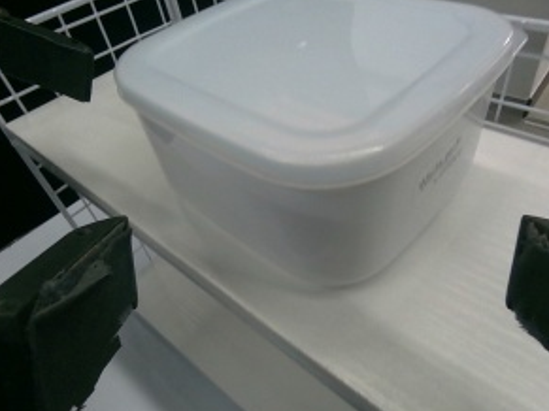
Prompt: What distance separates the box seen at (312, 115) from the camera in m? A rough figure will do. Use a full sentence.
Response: The distance between the lens and the box seen at (312, 115) is 0.12 m.

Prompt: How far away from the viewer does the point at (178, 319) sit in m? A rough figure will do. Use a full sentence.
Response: Seen from the camera, the point at (178, 319) lies at a depth of 0.37 m.

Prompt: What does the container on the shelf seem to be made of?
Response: It seems to be made of plastic.

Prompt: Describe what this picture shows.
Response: A white lidded container sits on a pale shelf with white wire mesh behind it, and dark gripper parts show at the edges.

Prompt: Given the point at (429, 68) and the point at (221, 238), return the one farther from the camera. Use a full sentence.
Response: Of the pair the point at (429, 68) and the point at (221, 238), the one farther out is the point at (221, 238).

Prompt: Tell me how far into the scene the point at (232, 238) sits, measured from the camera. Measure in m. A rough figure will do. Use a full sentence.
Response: The estimated depth of the point at (232, 238) from the camera is 0.17 m.

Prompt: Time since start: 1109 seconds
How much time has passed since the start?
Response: 1109 seconds

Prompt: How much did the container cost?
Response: Can't tell from the photo.

